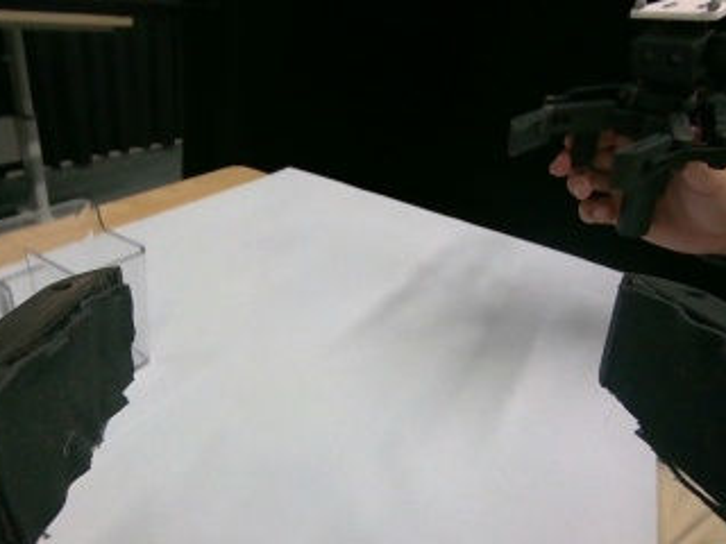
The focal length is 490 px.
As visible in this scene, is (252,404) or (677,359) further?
(252,404)

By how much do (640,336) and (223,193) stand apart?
1.919 ft

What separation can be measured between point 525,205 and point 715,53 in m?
0.846

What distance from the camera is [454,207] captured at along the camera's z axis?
1.256 m

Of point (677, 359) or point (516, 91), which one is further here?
point (516, 91)

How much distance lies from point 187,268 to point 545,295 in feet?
1.151

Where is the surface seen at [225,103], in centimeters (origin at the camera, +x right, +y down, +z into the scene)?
(-40.8, -50.2, 142.3)

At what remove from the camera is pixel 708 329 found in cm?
7.4

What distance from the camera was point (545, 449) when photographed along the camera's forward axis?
324 mm

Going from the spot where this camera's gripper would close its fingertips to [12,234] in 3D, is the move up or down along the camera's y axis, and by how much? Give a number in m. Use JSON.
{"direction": "up", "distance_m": 0.028}

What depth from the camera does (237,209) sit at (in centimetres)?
57.7

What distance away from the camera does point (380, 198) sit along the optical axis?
688mm

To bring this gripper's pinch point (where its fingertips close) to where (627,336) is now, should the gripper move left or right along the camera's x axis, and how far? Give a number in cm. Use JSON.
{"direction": "right", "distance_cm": 4.4}

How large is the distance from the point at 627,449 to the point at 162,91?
8.293 feet

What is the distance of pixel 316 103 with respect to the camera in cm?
139.1

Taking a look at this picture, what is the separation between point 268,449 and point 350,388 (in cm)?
7.9

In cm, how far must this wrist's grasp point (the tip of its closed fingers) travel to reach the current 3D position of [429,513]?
19.9

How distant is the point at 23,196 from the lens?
1.784 metres

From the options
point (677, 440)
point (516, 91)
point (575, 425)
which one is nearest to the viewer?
point (677, 440)

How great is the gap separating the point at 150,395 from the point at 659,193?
1.276 feet

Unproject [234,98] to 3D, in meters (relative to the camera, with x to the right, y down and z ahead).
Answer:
(-0.380, -0.514, 1.419)

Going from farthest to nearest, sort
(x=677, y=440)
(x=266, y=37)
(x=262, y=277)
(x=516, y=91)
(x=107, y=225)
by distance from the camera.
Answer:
(x=266, y=37) > (x=516, y=91) > (x=107, y=225) > (x=262, y=277) > (x=677, y=440)

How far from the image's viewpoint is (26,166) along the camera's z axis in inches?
59.32

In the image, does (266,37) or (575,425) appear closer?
(575,425)

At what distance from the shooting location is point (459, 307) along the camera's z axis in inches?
18.25

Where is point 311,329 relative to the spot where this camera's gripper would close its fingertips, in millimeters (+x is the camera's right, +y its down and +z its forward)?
(-42, 40, 279)

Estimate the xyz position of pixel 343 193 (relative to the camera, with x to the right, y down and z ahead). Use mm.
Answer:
(-28, -108, 678)
